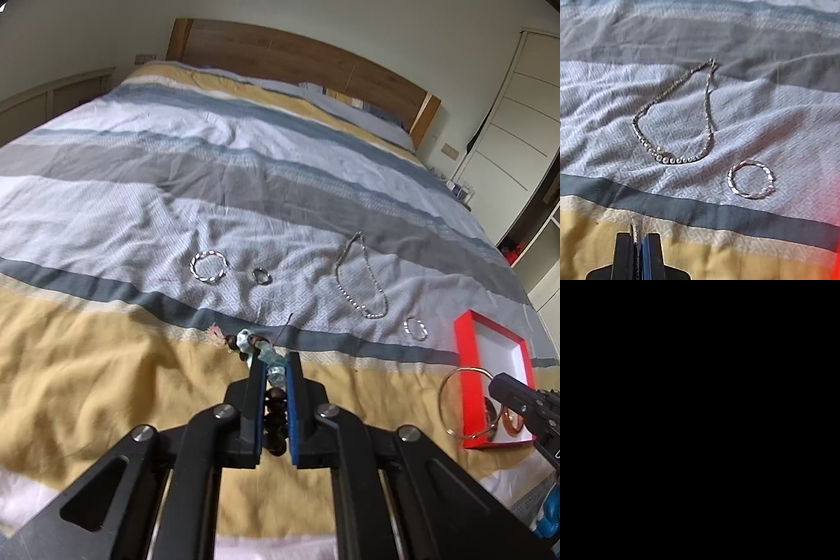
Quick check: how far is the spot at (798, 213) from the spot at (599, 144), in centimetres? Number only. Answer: 19
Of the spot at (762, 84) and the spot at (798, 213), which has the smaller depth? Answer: spot at (798, 213)
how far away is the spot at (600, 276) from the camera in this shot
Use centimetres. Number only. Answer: 9
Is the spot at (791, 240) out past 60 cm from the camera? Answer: no
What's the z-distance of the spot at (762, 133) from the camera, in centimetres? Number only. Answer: 31
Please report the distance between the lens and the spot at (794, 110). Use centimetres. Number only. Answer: 34
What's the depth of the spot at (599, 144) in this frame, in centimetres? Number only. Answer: 30
